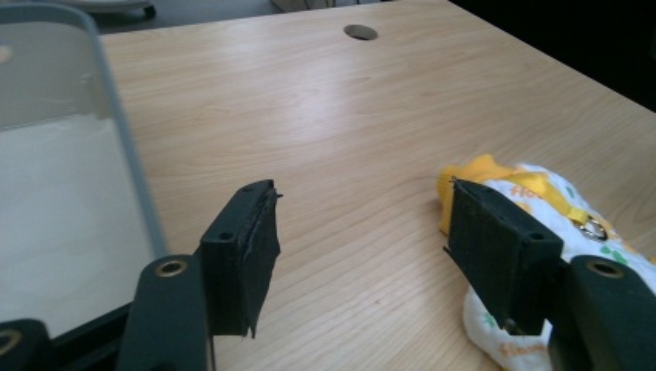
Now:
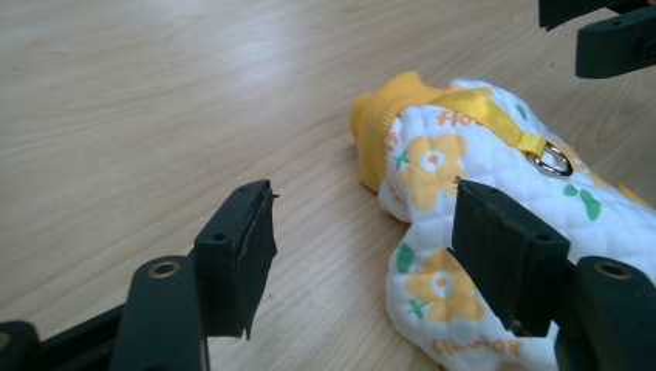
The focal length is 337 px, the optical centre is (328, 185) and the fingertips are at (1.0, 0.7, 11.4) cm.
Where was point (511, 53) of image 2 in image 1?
[560, 140]
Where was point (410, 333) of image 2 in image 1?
[482, 339]
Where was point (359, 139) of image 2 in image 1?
[445, 197]
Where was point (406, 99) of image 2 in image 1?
[485, 174]
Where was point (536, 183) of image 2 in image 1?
[580, 242]
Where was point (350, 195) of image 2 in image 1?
[432, 238]
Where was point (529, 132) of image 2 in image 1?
[576, 206]
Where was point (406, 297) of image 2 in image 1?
[482, 310]
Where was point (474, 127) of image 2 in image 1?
[536, 199]
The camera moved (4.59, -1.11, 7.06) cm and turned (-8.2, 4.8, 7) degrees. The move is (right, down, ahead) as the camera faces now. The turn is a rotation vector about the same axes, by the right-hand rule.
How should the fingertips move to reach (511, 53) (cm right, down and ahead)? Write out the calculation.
In image 1: (560, 140)
Lens distortion: small, but the point shifts too little to triangulate reliably
Estimated depth ~ 29.5 cm
Right of the camera ~ 16.2 cm
Down from the camera ~ -11.7 cm
From the fingertips = (right, down, depth) - fingertips = (16.2, -11.7, 29.5) - (1.0, 0.7, 11.4) = (15.2, -12.4, 18.1) cm
Is that point where the fingertips would close? no
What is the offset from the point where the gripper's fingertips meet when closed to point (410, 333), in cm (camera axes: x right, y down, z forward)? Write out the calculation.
In image 1: (482, 339)
Lens distortion: small
With the camera's turn undone = (482, 339) rotated by (8.2, -4.8, -7) degrees = (456, 264)
Shift in y = 264 - 333 = -69 px
Pixels from centre = 264 - 185 = 79 px
Depth = (focal length * move down - pixels from centre * move ahead) / shift = (337 * (-1.11) - 79 * 7.06) / (-69) = (-374.07 - 557.74) / (-69) = -931.81 / (-69) = 13.5 cm
Right of the camera = (x - centre x) * depth / focal length = (410 - 328) * 13.5 / 337 = 3.3 cm
Down from the camera = (y - centre y) * depth / focal length = (333 - 185) * 13.5 / 337 = 5.9 cm
From the fingertips = (right, down, depth) - fingertips = (3.3, 5.9, 13.5) - (1.0, 0.7, 11.4) = (2.3, 5.2, 2.1) cm
Is that point where the fingertips would close? no
